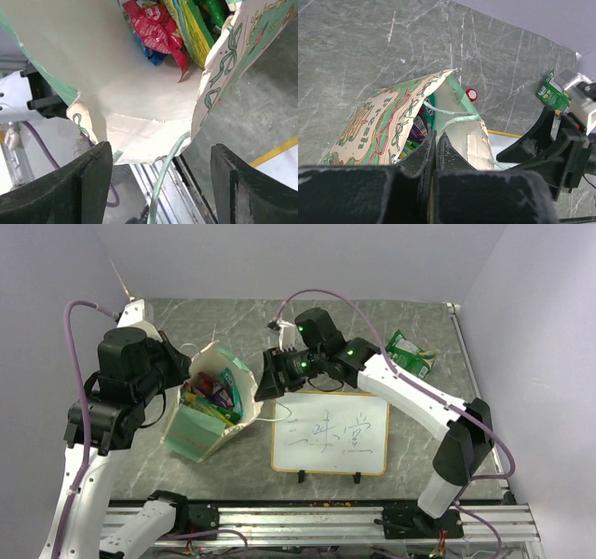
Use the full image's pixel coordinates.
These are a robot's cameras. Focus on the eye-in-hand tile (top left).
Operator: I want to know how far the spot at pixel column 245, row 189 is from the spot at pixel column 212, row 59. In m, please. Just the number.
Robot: 0.069
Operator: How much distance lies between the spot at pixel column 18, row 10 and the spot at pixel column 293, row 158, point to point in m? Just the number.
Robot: 0.244
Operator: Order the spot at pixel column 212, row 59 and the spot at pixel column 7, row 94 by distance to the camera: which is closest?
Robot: spot at pixel column 212, row 59
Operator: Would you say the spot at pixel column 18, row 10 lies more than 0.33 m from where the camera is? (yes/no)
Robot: No
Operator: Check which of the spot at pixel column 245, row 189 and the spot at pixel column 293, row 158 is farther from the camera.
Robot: spot at pixel column 293, row 158
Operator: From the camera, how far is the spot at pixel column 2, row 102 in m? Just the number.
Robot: 0.391
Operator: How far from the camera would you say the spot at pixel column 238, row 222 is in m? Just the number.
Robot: 0.092
